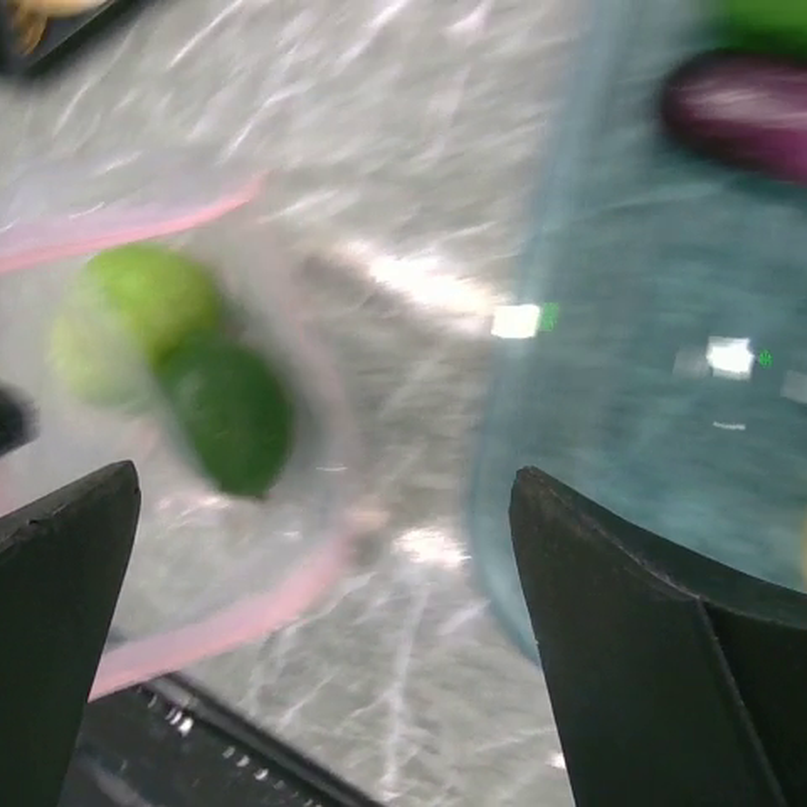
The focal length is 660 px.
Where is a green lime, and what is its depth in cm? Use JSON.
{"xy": [226, 395], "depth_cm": 32.9}
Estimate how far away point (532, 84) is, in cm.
33.9
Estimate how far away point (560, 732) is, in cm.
11.5
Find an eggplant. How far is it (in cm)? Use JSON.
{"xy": [779, 118], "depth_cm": 25.7}
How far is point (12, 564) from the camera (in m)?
0.095
